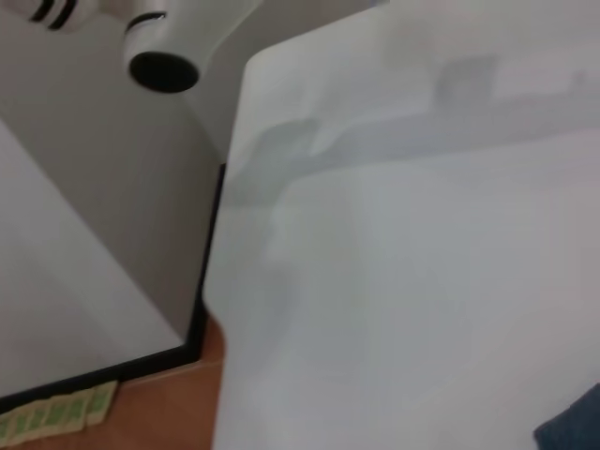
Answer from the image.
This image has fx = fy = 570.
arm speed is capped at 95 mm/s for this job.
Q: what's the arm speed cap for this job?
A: it's capped at 95 mm/s.
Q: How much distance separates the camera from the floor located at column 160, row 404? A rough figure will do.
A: 1230 mm
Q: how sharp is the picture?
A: it's pretty soft and blurry all over, so fine details are hard to make out.
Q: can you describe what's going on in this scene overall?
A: a big white surface, probably a covered table, fills most of the view, with soft grey shadows across it and a bit of something dark blue at the lower right edge. to the left there are pale walls with a dark strip along the bottom, a reddish-brown floor and some greenish-yellow items in the corner. a white rounded part with a dark end pokes in at the top left.
